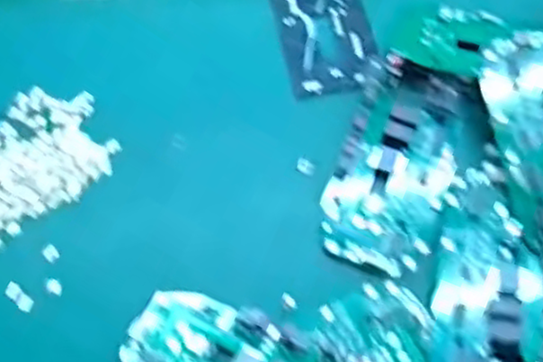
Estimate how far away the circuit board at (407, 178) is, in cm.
29.2
